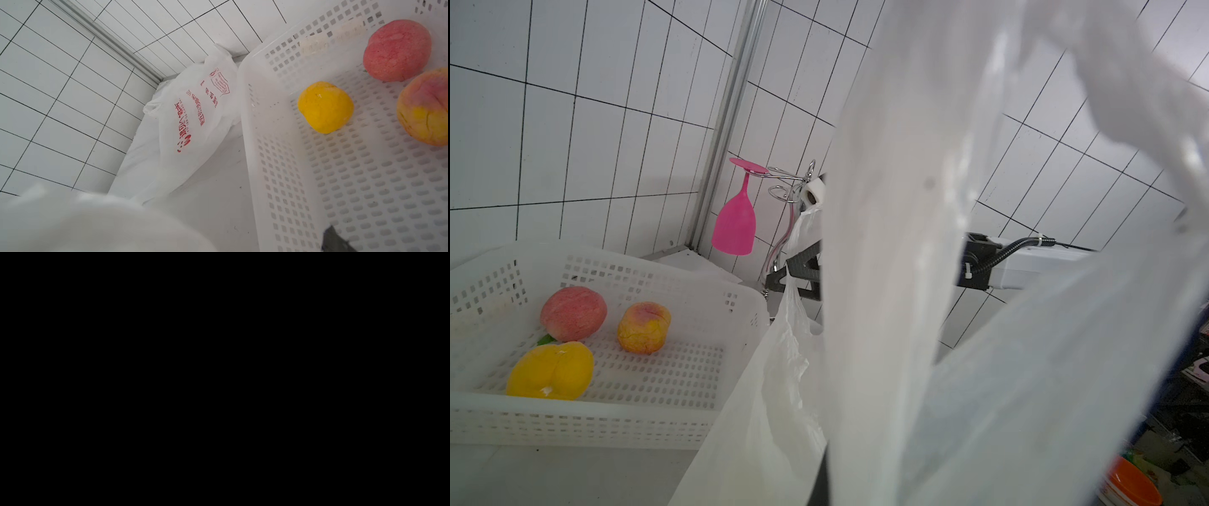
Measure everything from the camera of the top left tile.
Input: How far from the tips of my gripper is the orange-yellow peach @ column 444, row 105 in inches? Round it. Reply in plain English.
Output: From the end effector fingertips to the orange-yellow peach @ column 444, row 105 it is 10 inches.
